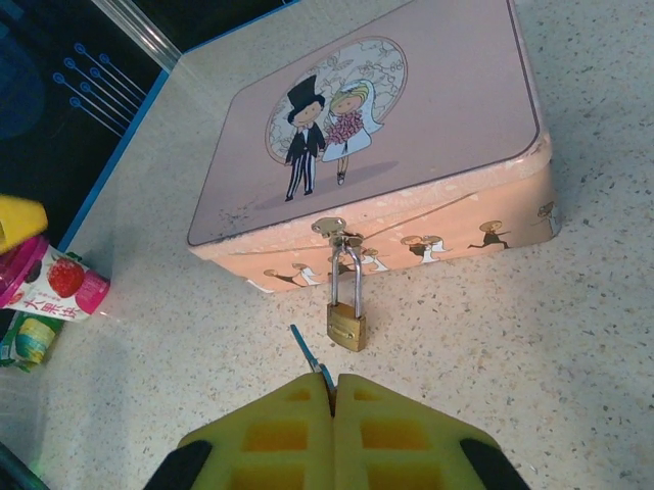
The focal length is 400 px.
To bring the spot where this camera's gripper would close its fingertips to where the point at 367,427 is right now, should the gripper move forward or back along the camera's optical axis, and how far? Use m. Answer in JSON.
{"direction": "back", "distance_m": 0.022}

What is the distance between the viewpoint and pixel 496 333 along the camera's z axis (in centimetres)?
23.5

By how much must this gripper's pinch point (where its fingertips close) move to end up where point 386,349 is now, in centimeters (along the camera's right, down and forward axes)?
(3.8, 3.3, 17.4)

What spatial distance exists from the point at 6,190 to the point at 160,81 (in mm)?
362

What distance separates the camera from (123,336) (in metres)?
0.440

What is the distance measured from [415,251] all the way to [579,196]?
0.106m

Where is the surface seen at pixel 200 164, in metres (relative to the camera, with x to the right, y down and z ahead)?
(-0.171, -0.113, 0.535)

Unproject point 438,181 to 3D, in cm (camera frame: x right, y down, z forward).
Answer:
(5.6, -3.4, 20.2)

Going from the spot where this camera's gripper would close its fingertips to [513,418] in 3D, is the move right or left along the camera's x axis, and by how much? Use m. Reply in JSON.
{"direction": "right", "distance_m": 0.097}

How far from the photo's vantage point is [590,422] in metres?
0.192

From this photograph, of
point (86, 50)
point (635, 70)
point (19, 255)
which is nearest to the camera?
point (635, 70)

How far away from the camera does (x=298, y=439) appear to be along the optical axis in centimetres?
7.3

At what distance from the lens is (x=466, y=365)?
0.772 ft

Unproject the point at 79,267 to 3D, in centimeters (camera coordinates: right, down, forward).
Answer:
(-29.9, 2.3, 47.6)

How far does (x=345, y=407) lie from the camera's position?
7.4 centimetres

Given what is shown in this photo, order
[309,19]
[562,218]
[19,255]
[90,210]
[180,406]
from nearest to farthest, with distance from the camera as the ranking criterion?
[562,218], [180,406], [19,255], [309,19], [90,210]

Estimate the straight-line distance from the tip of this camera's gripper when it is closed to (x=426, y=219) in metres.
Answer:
0.155

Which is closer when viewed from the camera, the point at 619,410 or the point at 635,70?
the point at 619,410

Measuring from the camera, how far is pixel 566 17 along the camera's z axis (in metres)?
0.320

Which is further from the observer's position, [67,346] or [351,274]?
[67,346]

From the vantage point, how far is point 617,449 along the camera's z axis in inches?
7.19

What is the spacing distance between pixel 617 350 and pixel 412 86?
0.185m

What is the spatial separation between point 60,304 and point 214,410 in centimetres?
27.3

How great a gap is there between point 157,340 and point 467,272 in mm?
309

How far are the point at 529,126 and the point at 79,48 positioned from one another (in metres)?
0.827

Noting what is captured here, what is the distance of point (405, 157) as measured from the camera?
0.221 m

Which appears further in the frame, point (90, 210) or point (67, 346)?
point (90, 210)
